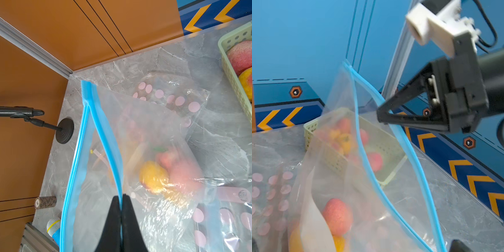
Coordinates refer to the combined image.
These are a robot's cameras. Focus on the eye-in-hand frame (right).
What is the Euclidean distance between the spot at (253, 165) and the spot at (466, 124) in inches?
20.6 inches.

What is the Euclidean distance between the spot at (496, 194) and the spot at (252, 212) in inches?
29.7 inches.

What is the Euclidean distance between the spot at (271, 243) and the spot at (457, 121) in inches?
15.9 inches.

What distance is the spot at (253, 165) from the camera at in inches?
19.0 inches.

